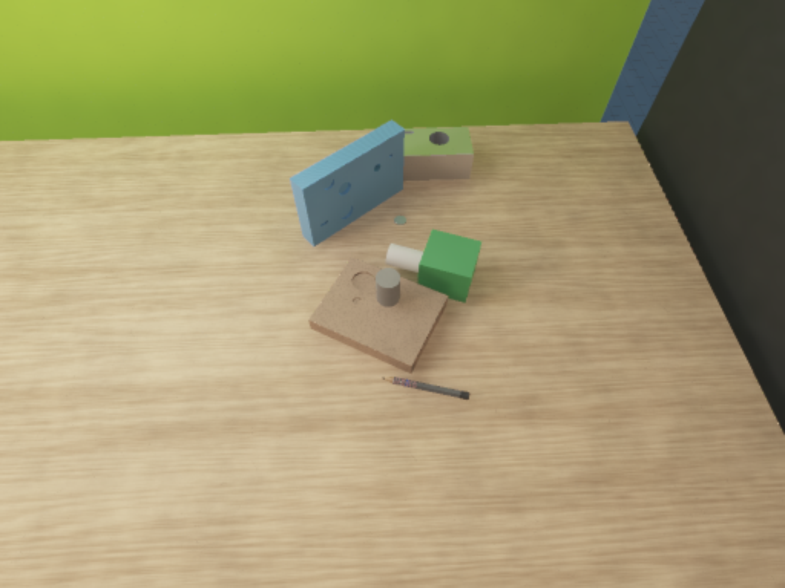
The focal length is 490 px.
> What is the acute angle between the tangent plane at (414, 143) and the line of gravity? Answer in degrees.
89
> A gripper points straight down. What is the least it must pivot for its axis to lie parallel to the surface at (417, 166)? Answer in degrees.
0
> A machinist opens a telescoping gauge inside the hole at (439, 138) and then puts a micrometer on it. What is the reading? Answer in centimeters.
3.3
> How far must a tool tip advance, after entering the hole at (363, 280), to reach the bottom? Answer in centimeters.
0.5
